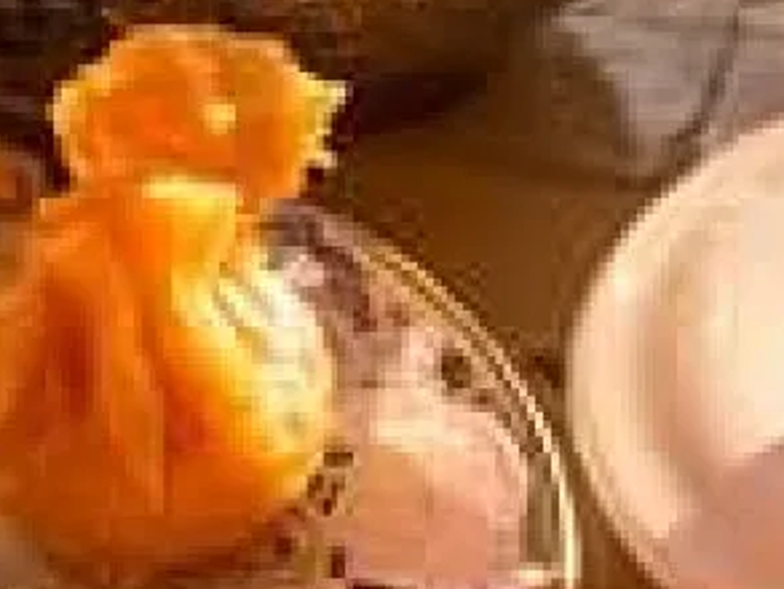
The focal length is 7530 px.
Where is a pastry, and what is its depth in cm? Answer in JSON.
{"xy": [145, 381], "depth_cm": 93.4}
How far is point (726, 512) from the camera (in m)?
0.932
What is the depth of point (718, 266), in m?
1.000
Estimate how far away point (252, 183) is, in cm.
95.1
